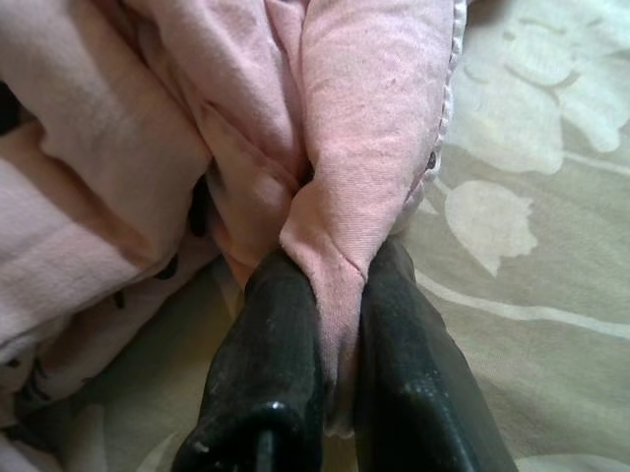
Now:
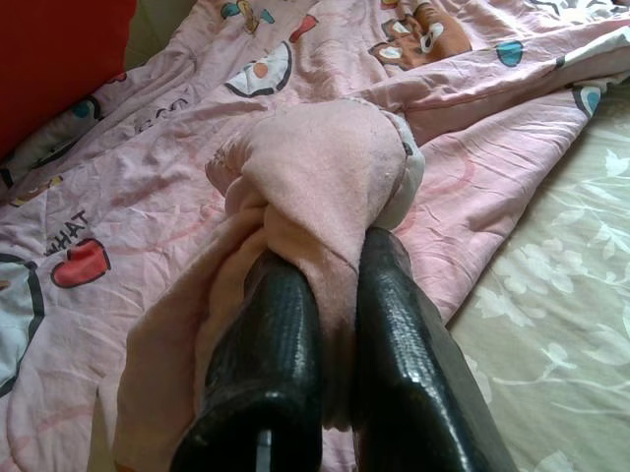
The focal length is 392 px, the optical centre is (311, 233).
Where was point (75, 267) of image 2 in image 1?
out of view
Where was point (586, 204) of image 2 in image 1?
out of view
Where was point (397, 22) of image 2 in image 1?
out of view
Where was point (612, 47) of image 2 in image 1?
out of view
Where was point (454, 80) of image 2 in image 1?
out of view
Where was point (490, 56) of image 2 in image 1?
out of view
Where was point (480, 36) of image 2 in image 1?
out of view
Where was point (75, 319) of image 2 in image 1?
out of view
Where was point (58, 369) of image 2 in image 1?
out of view
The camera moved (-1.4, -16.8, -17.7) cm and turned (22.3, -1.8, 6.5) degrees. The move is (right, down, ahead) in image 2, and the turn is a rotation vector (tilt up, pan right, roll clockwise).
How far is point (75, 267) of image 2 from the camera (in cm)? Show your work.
In image 1: out of view, so can't triangulate
Depth by eye ≈ 45.9 cm
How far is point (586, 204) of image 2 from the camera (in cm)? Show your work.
In image 1: out of view, so can't triangulate
Depth by eye ≈ 44.3 cm
